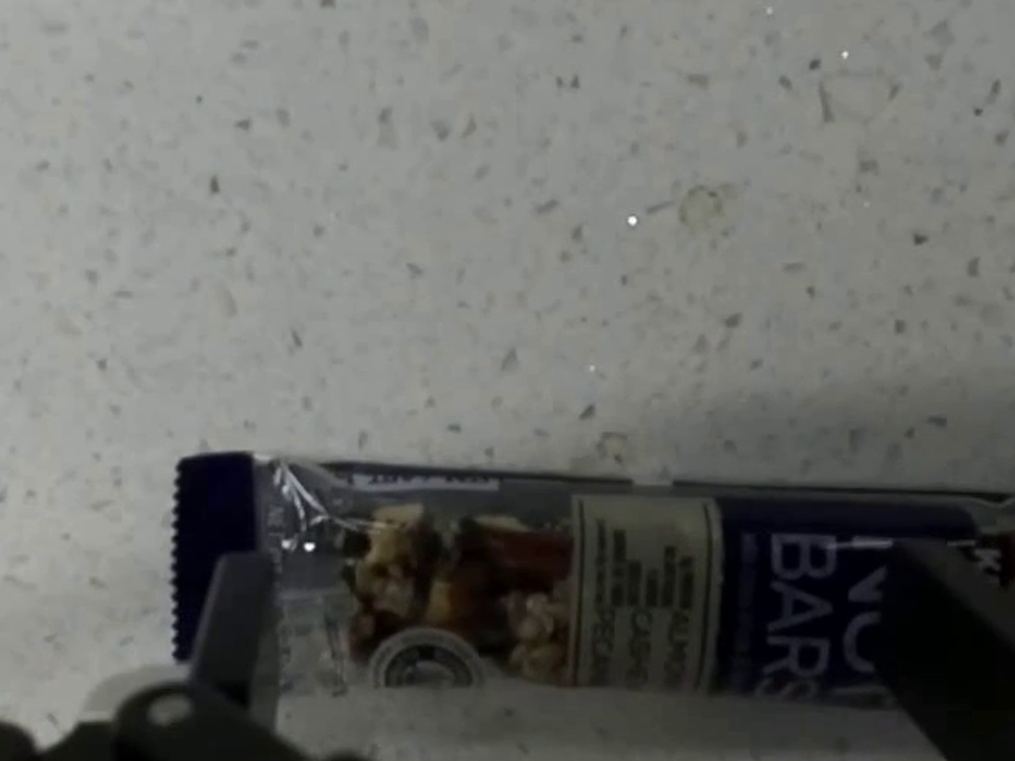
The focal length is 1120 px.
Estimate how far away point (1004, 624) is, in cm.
12.9
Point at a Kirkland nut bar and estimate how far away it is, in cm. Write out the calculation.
Position in the image: (468, 578)
Opposite edges: (668, 690), (677, 484)
Span in pixels = √((677 - 668)² + (690 - 484)²) = 206 px
Actual span ≈ 3.4 cm
Depth = focal length · actual span / span in pixels = 1120 · 3.4 / 206 = 18.5 cm
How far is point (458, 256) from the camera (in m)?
0.19
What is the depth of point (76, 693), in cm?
21.5
